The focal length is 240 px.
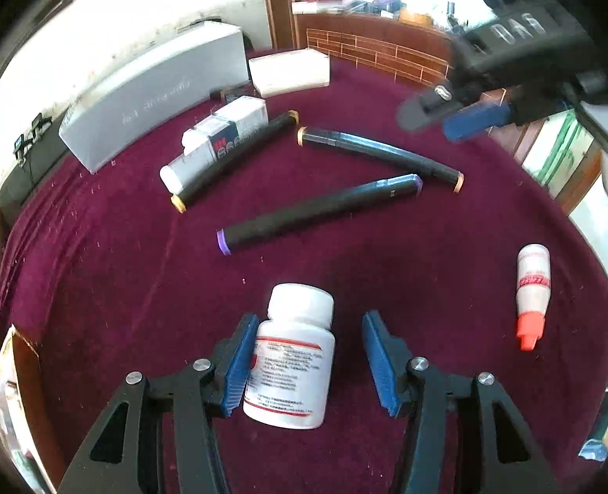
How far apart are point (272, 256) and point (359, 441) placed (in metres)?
0.106

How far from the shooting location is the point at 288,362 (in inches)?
3.43

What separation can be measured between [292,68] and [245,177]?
0.188 meters

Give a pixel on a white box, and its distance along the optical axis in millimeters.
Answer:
[289, 72], 242 millimeters

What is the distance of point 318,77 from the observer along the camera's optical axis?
0.255 metres

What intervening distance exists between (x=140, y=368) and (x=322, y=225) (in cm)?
13.9

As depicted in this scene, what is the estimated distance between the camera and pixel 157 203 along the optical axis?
0.538 feet

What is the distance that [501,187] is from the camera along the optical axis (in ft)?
0.486

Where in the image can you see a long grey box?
(155, 100)

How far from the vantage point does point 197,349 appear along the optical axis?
0.107 m

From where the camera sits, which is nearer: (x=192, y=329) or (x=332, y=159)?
(x=192, y=329)

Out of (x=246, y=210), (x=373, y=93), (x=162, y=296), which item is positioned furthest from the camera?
(x=373, y=93)

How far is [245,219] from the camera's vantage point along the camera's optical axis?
14.5 cm

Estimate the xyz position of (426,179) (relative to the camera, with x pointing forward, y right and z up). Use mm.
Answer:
(156, 90, 51)

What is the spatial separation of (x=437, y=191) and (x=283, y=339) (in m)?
0.140

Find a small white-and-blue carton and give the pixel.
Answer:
(217, 143)

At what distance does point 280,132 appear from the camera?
0.194 meters

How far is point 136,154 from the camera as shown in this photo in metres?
0.214

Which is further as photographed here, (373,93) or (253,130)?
(373,93)

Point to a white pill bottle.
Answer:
(293, 357)

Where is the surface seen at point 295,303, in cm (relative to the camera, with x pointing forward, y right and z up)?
(9.8, -0.3, -2.4)
